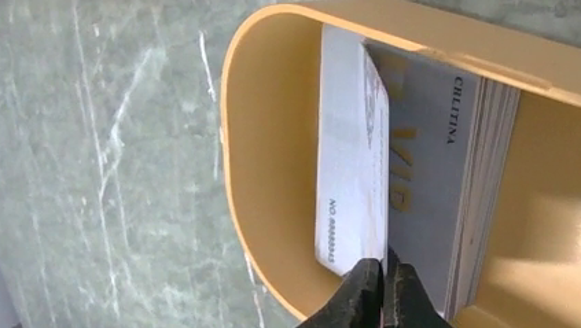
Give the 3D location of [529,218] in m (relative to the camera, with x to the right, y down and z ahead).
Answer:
(0.071, 0.016, 0.167)

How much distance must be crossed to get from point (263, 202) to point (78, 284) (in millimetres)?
364

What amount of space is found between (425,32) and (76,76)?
0.299 meters

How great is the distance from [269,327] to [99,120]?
0.169 m

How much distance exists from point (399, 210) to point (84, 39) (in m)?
0.260

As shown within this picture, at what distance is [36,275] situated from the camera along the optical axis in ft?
2.018

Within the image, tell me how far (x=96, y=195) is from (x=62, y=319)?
0.743 ft

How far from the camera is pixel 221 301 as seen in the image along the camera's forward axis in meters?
0.339

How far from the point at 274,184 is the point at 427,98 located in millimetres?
77

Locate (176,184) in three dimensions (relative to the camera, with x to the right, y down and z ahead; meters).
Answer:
(-0.059, 0.012, 0.336)

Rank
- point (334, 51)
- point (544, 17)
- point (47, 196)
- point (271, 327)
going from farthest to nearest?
point (47, 196)
point (271, 327)
point (334, 51)
point (544, 17)

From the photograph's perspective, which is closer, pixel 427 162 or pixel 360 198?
pixel 427 162

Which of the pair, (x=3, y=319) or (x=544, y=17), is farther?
(x=3, y=319)

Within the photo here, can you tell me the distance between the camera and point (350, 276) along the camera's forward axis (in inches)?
5.04

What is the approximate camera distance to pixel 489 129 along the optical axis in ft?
0.493

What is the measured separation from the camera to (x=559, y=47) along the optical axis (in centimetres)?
13.3

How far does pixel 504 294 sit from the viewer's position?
182 mm

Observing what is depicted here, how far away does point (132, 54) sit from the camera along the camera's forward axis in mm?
328

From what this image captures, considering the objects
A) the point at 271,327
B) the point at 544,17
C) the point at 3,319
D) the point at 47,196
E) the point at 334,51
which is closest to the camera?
the point at 544,17

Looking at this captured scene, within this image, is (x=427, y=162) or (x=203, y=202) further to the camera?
(x=203, y=202)

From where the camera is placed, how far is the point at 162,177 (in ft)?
1.137

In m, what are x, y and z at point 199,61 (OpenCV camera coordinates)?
(-0.039, -0.045, 0.281)

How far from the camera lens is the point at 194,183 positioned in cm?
32.0
